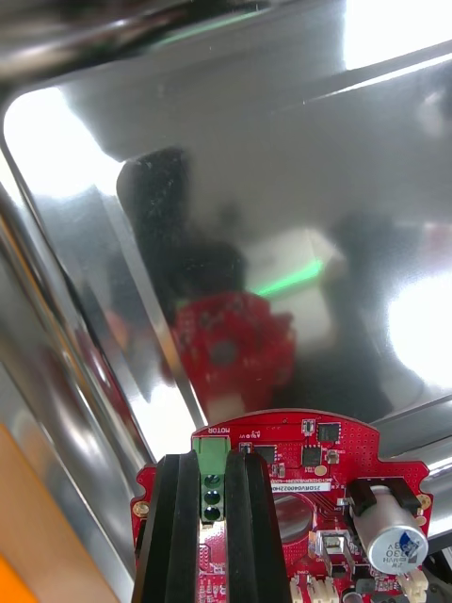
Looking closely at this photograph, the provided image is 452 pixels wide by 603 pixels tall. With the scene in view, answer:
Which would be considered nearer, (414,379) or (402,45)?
(402,45)

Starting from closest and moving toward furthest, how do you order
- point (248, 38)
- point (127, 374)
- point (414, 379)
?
point (248, 38) → point (127, 374) → point (414, 379)

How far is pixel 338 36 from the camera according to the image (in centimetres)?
12.2

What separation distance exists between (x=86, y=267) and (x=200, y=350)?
55mm

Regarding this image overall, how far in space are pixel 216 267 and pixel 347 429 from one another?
0.072 meters

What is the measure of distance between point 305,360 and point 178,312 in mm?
60

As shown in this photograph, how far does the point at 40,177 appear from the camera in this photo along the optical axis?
12.3 centimetres

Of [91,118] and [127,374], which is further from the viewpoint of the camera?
[127,374]

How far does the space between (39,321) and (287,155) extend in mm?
109

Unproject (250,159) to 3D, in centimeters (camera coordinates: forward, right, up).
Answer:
(13.1, 1.2, 4.7)

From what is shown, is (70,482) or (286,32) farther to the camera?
(70,482)

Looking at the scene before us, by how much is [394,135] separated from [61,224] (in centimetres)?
12.5

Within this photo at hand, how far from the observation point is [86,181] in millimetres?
126

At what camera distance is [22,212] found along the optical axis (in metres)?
0.125

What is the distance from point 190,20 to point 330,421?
13.5 centimetres

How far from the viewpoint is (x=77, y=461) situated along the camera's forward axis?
0.523 feet

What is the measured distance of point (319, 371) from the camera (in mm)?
163

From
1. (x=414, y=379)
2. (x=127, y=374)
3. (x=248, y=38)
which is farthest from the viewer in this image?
(x=414, y=379)

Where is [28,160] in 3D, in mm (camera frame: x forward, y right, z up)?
(121, -62, 44)

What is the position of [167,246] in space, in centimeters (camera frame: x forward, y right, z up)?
(13.7, -1.8, 1.7)

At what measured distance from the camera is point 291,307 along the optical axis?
151 mm

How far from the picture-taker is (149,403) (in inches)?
6.18

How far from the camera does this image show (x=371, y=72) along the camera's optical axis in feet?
0.416
